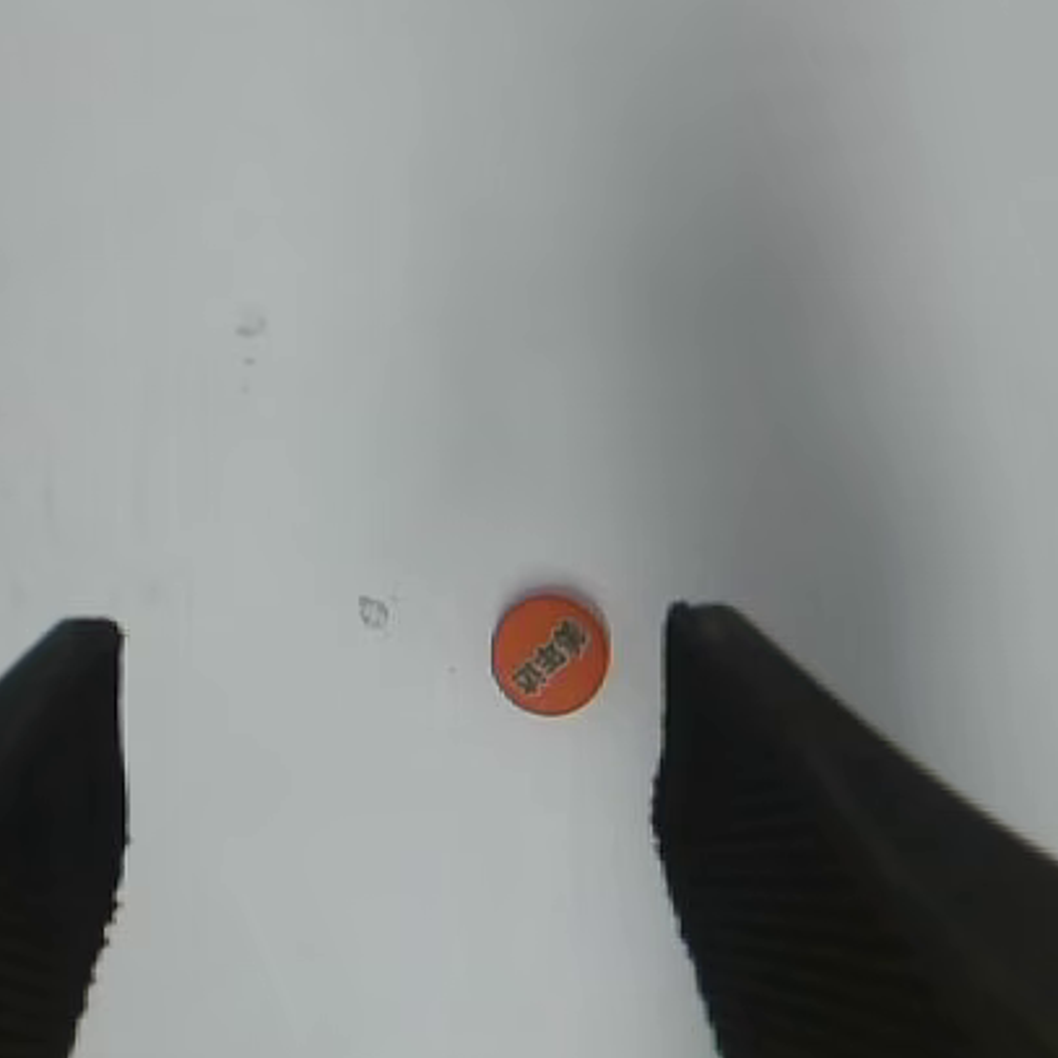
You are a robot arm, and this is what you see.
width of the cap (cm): 2.9
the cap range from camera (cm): 31.1
